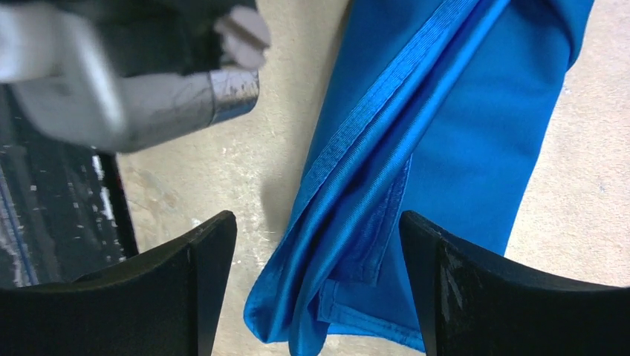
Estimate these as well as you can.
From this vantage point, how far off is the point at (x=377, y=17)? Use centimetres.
14.0

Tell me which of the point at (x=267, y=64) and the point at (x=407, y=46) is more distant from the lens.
point at (x=267, y=64)

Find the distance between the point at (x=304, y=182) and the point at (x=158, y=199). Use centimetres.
9.5

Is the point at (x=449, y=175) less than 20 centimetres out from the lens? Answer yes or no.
Yes

